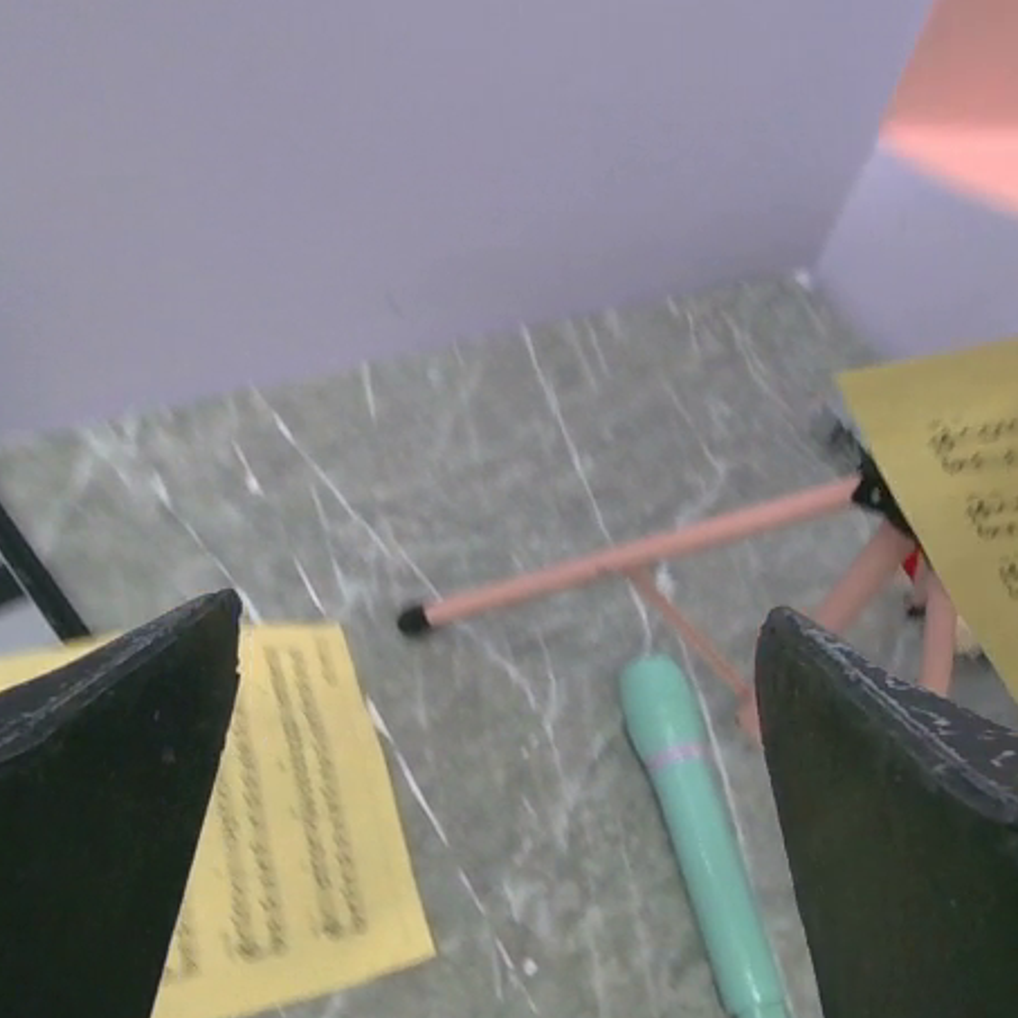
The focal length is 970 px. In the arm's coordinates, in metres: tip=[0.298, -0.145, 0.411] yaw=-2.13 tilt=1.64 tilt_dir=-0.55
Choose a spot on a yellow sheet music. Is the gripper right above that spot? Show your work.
Yellow sheet music: at (302, 913)
Where the gripper would land: below the picture
Error right in the picture: about -0.023 m
Error up in the picture: about 0.095 m
Picture right, in the arm's axes = (cos(yaw), sin(yaw)) = (cos(-2.13), sin(-2.13)) = (-0.531, -0.848)
Picture up, in the arm's axes = (-sin(yaw), cos(yaw)) = (0.848, -0.531)
Move = error right * picture right + error up * picture up = -0.023 * (-0.531, -0.848) + 0.095 * (0.848, -0.531) = (0.093, -0.031) m
Goal = tip + move = (0.298, -0.145) + (0.093, -0.031) = (0.391, -0.176) m
Distance to move = sqrt(0.093^2 + (-0.031)^2) = 0.098 m
Lined up (within 0.02 m)? 0.098 >= 0.02, so no
